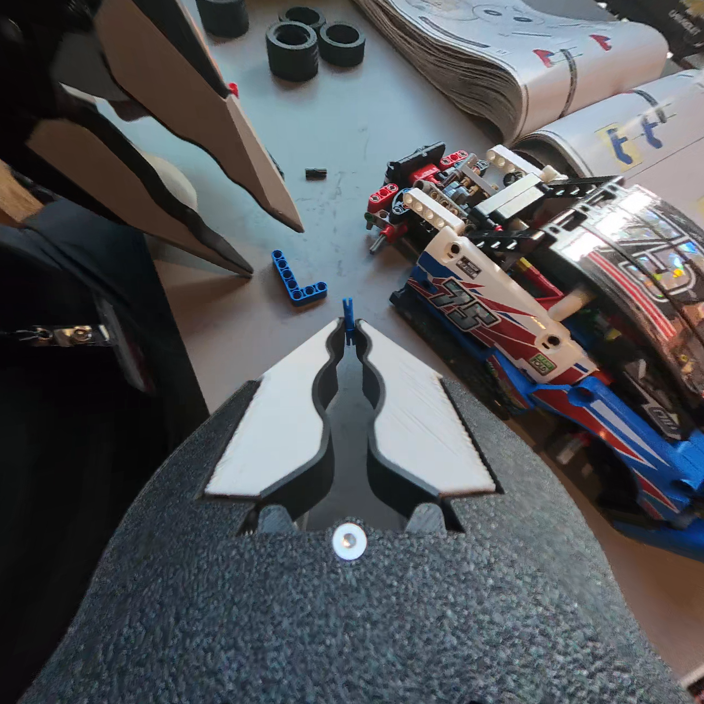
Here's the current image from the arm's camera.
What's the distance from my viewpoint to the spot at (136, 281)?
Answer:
roughly 7.7 inches
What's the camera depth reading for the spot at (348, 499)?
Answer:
roughly 5.8 inches
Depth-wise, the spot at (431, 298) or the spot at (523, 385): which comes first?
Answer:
the spot at (523, 385)
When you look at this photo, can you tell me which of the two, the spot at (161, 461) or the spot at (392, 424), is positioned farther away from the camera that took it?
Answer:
the spot at (161, 461)
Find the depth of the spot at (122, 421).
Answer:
roughly 6.8 inches
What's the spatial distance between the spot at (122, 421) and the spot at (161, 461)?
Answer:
roughly 1.4 inches
